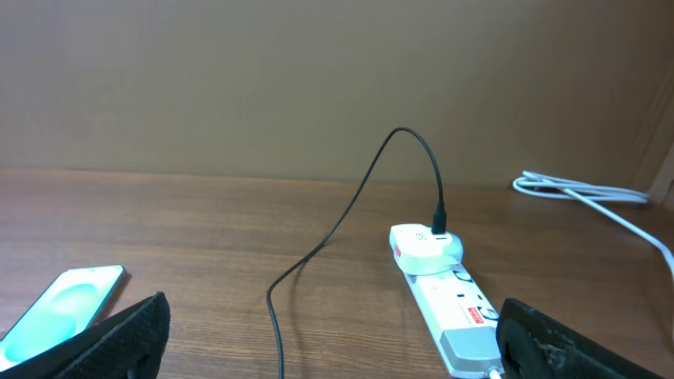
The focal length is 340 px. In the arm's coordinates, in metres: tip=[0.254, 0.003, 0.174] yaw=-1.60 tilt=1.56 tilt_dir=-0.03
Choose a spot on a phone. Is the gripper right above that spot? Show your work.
Phone: pixel (64, 311)
Going straight down, the gripper lands: below the image
Gap right in the image ≈ -0.256 m
Gap up in the image ≈ 0.174 m
Image right, in the arm's axes = (cos(yaw), sin(yaw)) = (cos(-1.60), sin(-1.60)) = (-0.029, -1.000)
Image up, in the arm's axes = (-sin(yaw), cos(yaw)) = (1.000, -0.029)
Move = gap right · image right + gap up · image up = -0.256 · (-0.029, -1.000) + 0.174 · (1.000, -0.029) = (0.181, 0.251) m
New position = tip + move = (0.254, 0.003) + (0.181, 0.251) = (0.435, 0.254) m
Distance to move = √(0.181² + 0.251²) = 0.309 m
Lined up (within 0.02 m)? 0.309 ≥ 0.02, so no
